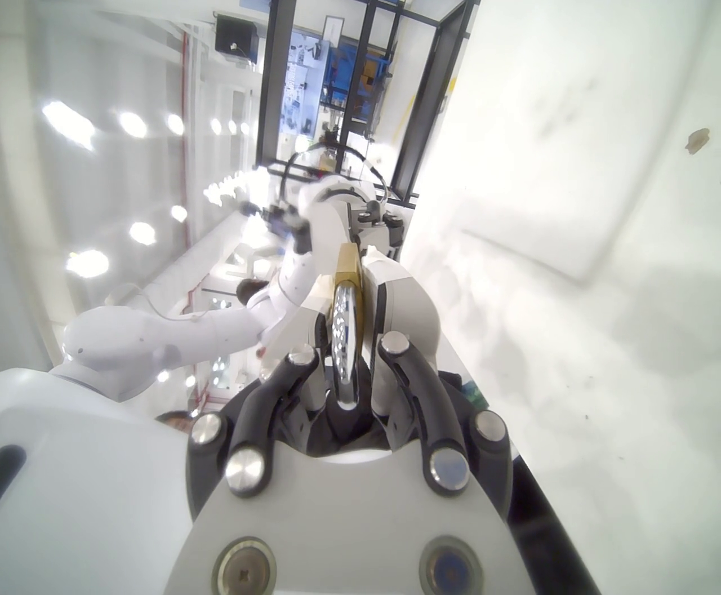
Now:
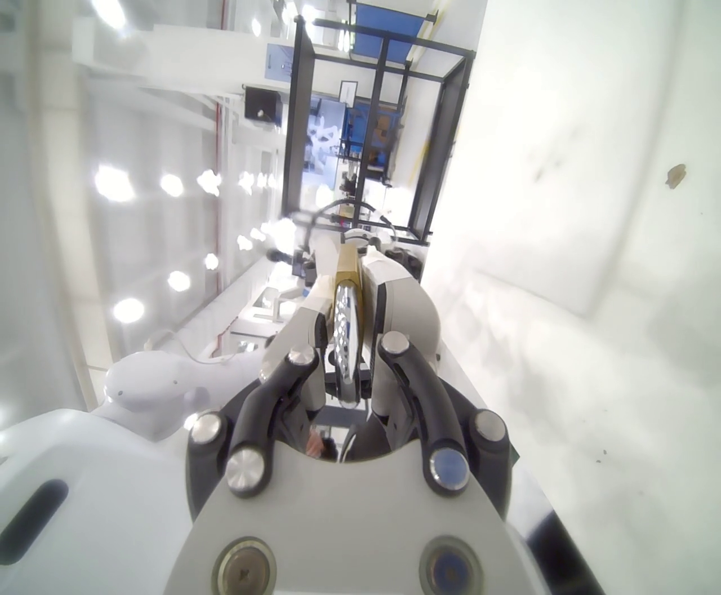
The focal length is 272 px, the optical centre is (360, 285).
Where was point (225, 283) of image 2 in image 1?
[194, 236]
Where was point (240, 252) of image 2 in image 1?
[210, 205]
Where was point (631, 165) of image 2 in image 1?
[649, 126]
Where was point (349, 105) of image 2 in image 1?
[333, 44]
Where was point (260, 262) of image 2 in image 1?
[232, 217]
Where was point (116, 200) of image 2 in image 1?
[73, 141]
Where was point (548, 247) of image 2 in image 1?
[546, 210]
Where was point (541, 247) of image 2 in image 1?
[538, 210]
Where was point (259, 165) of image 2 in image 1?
[231, 106]
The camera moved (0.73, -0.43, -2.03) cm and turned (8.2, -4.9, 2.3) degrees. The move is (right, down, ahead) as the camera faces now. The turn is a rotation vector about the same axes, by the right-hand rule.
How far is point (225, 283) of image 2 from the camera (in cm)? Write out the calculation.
Match in image 1: (194, 236)
Lens distortion: small
With the camera's turn undone = (194, 236) rotated by (-8.2, 4.9, -2.3) degrees = (225, 283)
Shift in x = 225 - 225 = 0 px, too small to triangulate
Depth by eye ~ 576.6 cm
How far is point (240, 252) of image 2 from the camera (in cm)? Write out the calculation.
Match in image 1: (210, 205)
Lens distortion: small
With the camera's turn undone = (210, 205) rotated by (-8.2, 4.9, -2.3) degrees = (241, 253)
Shift in x = 241 - 240 = 1 px, too small to triangulate
Depth by eye ~ 593.6 cm
